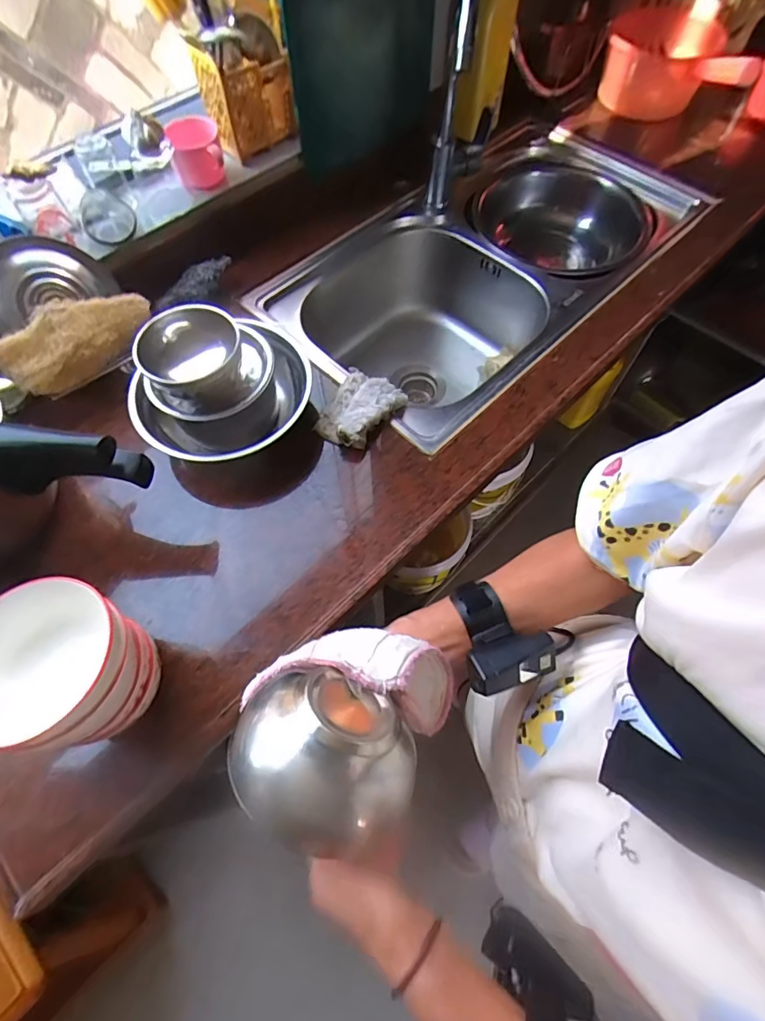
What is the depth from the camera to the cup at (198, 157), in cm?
72.1
